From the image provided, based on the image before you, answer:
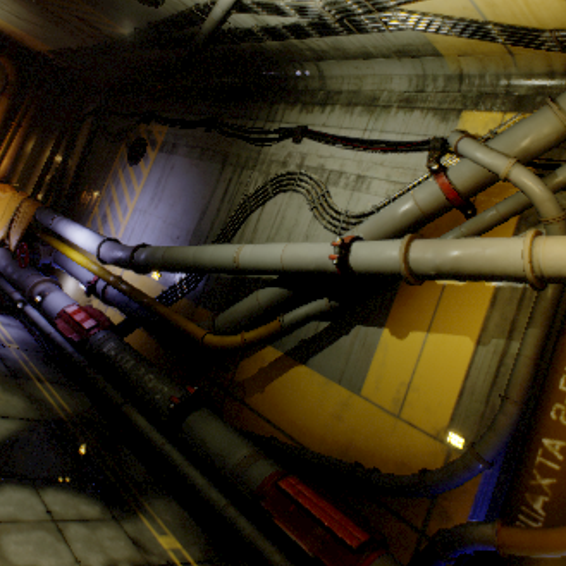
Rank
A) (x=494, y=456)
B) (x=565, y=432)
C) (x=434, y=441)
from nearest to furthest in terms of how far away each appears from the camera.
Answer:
(x=565, y=432)
(x=494, y=456)
(x=434, y=441)

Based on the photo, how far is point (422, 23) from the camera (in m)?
7.21

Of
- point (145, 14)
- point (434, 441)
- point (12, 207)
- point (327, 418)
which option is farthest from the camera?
point (12, 207)

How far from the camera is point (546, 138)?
6.69 metres

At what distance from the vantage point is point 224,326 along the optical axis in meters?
9.44

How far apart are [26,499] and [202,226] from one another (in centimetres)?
675

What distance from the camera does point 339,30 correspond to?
8232 mm

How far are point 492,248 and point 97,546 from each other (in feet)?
16.7

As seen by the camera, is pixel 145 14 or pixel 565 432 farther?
pixel 145 14

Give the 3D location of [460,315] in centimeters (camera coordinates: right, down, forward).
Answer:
(231, 36, 761)

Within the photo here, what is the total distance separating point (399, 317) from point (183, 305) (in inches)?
195

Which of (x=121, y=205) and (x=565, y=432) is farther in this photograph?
(x=121, y=205)

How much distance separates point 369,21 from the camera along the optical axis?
7672mm

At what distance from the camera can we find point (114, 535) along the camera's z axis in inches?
242

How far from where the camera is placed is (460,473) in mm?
6932

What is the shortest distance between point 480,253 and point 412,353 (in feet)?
6.95

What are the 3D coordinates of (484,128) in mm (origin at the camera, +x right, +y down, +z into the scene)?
(2913, -2289, 7951)

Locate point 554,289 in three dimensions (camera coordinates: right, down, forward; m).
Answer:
(3.11, 0.01, 6.69)

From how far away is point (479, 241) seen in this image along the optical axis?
6.38 m

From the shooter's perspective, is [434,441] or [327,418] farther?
[327,418]

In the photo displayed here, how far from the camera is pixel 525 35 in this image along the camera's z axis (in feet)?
22.0

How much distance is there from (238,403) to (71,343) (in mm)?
3902

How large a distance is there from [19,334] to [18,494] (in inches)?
237
